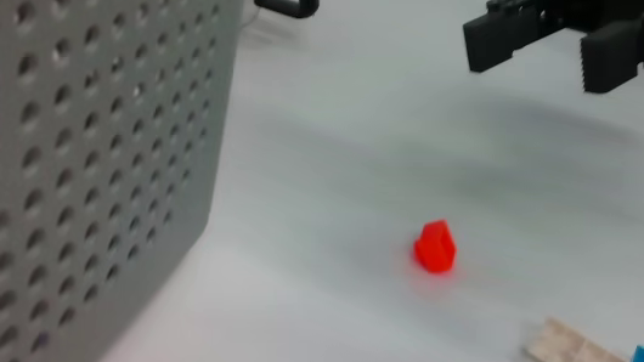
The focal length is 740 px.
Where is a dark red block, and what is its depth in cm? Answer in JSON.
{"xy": [435, 248], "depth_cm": 30.0}
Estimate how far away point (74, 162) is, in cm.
16.8
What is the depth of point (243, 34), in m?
0.471
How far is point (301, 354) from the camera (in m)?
0.250
